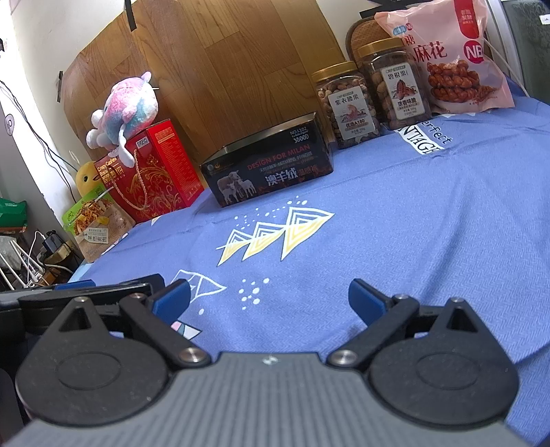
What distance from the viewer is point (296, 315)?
0.183m

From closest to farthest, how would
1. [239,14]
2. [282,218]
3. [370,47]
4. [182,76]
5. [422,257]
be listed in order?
1. [422,257]
2. [282,218]
3. [370,47]
4. [239,14]
5. [182,76]

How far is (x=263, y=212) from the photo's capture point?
0.343m

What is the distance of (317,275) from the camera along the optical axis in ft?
0.677

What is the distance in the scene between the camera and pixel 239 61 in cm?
47.3

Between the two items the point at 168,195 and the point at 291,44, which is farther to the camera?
the point at 168,195

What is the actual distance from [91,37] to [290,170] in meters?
0.677

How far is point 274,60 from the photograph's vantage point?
465 millimetres

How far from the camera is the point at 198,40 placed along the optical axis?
0.450 metres

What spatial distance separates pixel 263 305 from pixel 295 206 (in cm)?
14.9

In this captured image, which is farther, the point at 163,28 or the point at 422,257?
the point at 163,28

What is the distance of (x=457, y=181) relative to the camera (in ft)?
0.687

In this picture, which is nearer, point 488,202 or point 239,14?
point 488,202

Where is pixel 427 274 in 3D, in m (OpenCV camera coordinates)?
(0.112, 0.038, 0.152)

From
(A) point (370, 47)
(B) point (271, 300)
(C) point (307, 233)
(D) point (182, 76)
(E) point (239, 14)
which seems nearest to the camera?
(B) point (271, 300)

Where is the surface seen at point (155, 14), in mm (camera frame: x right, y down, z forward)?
(-264, -484, 414)

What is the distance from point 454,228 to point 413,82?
32.3cm

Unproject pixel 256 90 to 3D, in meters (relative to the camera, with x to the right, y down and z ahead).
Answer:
(-0.024, -0.282, 0.508)

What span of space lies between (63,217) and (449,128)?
82.1 cm

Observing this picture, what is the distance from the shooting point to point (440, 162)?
0.249m

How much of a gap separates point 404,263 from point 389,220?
57 millimetres

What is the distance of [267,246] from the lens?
277mm

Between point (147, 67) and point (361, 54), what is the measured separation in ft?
1.585
